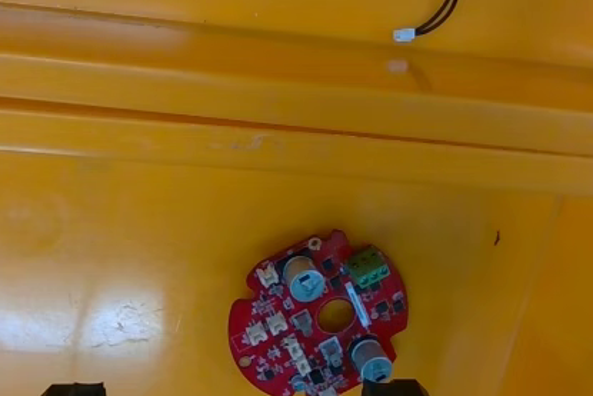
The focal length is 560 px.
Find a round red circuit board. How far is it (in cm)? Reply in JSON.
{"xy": [343, 296], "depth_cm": 27.4}
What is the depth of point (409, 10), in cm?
23.6
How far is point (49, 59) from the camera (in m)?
0.177
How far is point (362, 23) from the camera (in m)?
0.237
